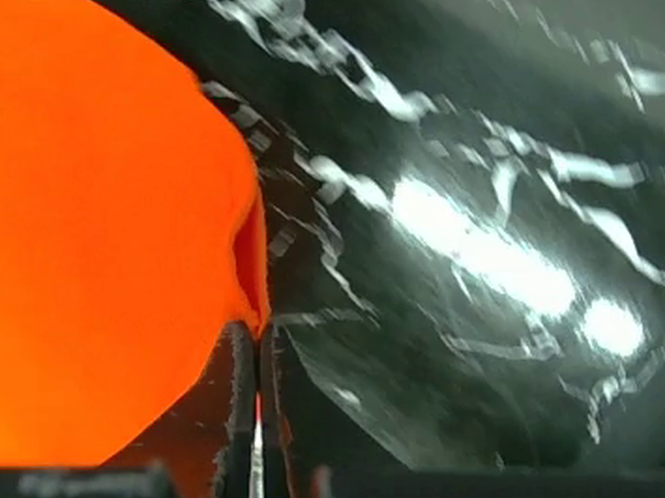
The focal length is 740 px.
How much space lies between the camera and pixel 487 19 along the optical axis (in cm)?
25.0

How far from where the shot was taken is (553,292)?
0.881 feet

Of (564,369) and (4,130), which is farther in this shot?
(564,369)

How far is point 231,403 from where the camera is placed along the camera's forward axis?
0.333 ft

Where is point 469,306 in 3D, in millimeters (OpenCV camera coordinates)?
(49, 21, 270)

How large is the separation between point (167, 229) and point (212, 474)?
18.9 cm

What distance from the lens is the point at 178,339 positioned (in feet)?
0.870

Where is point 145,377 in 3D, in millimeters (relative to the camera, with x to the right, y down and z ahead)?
(-70, 48, 270)

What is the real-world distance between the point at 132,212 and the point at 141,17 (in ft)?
0.224

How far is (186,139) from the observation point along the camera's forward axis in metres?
0.252

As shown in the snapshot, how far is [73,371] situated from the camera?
0.889 ft

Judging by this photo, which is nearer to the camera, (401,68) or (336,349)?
(401,68)

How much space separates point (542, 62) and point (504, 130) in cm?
2.5

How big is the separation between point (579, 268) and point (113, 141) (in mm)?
170

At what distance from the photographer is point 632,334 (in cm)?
27.1

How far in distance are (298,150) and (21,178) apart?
0.330ft

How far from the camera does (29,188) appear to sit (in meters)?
0.257

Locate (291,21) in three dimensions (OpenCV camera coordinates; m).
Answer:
(-0.014, -0.078, 0.251)

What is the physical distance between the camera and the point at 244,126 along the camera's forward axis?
258 millimetres

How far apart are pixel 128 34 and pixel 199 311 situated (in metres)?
0.101
